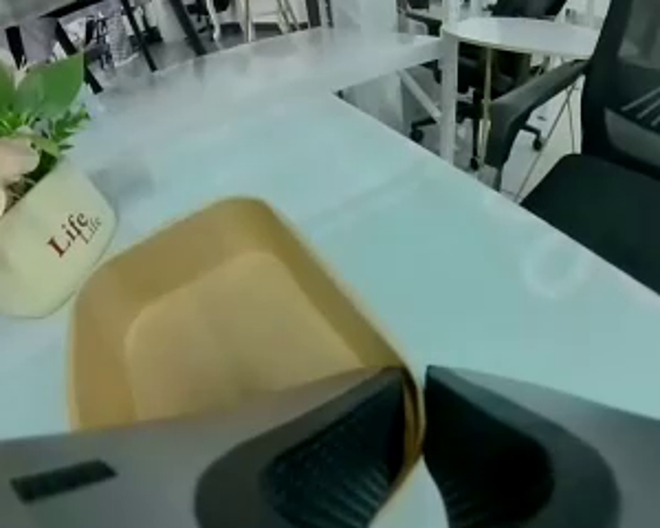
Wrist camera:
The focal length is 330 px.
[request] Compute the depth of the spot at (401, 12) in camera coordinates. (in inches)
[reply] Roughly 43.8 in.
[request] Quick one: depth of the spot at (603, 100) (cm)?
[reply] 43.0 cm, roughly.
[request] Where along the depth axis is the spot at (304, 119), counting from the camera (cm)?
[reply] 36.4 cm from the camera.
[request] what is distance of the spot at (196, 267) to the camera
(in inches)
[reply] The depth is 7.3 in.
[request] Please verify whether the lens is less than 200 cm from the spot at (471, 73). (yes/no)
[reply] Yes.
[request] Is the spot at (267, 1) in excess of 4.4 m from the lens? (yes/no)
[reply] No.
